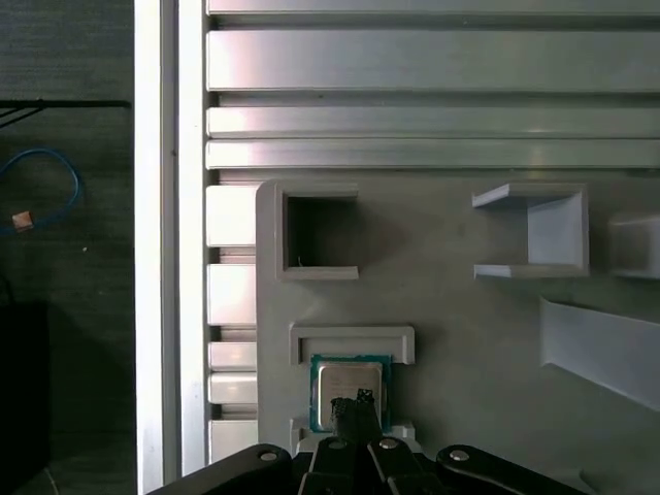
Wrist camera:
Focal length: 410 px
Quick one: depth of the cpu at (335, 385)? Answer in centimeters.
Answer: 18.7cm
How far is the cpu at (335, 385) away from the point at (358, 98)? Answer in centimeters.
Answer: 14.3cm
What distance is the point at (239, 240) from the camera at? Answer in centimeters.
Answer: 20.8cm
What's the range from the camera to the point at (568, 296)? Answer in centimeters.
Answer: 20.3cm
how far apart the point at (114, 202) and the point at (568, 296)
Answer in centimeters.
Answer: 110.5cm
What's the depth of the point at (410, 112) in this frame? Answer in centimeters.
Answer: 21.0cm
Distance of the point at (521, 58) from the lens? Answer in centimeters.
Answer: 20.9cm
